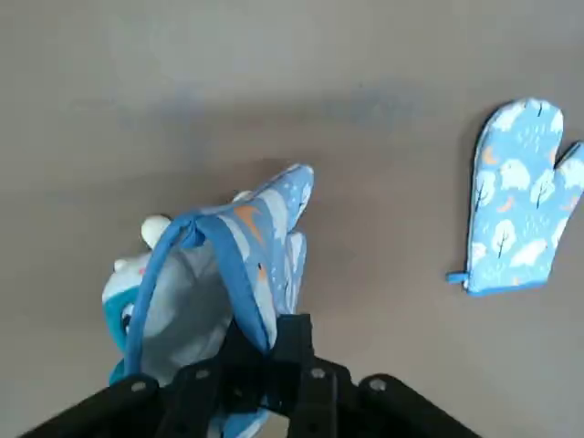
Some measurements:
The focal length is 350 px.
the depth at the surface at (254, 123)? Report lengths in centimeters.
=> 37.8 cm.
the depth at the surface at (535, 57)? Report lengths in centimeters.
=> 39.7 cm.
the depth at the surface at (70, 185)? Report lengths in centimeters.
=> 37.3 cm.
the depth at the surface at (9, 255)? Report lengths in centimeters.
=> 39.1 cm.
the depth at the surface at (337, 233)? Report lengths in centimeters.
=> 44.3 cm.
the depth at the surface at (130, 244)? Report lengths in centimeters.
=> 40.7 cm.
